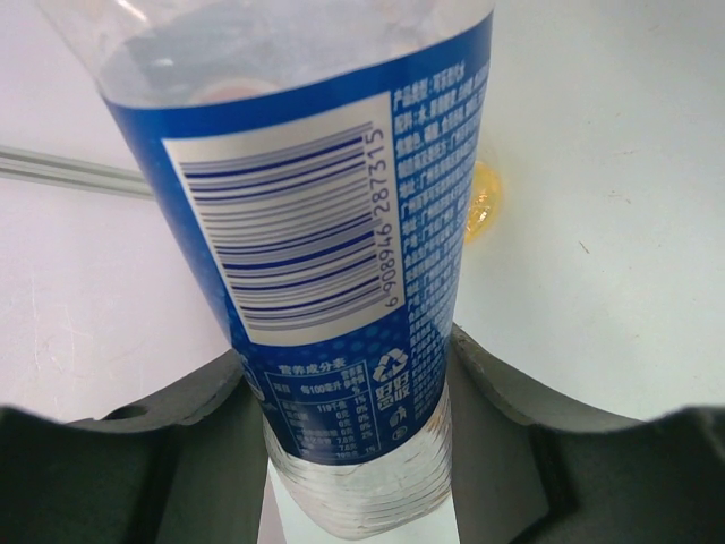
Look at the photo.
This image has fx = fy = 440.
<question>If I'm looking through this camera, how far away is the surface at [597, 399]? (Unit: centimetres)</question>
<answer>It's roughly 29.4 centimetres from the lens.</answer>
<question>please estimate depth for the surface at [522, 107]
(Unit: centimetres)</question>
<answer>About 34.0 centimetres.</answer>
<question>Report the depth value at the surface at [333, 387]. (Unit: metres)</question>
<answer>Depth: 0.086 metres.</answer>
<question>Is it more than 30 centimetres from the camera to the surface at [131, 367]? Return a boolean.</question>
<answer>True</answer>
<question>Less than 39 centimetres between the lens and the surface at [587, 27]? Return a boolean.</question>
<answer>True</answer>
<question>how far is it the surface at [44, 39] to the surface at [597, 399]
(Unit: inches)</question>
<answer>It's about 26.2 inches.</answer>
